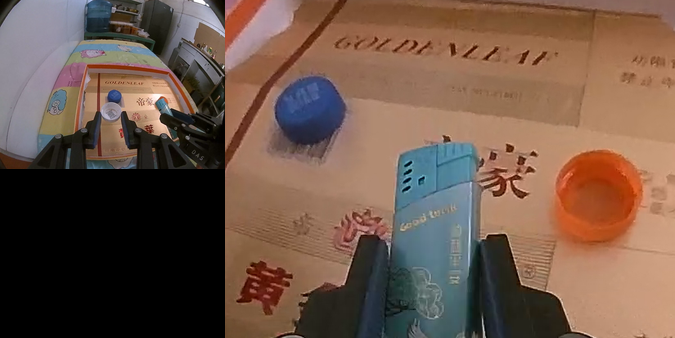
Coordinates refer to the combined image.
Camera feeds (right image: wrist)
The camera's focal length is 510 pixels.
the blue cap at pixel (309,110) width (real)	1.2in
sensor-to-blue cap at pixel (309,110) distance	8.2in
